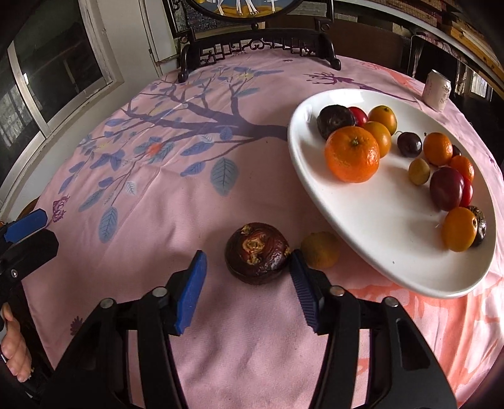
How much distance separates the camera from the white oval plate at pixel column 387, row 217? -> Somewhere near 12.2 centimeters.
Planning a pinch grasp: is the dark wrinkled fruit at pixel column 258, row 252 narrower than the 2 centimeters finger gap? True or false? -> False
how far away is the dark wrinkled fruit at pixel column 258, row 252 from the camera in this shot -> About 11.0 centimeters from the camera.
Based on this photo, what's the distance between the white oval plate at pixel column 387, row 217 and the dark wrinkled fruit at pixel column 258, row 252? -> Close to 10.4 centimeters.
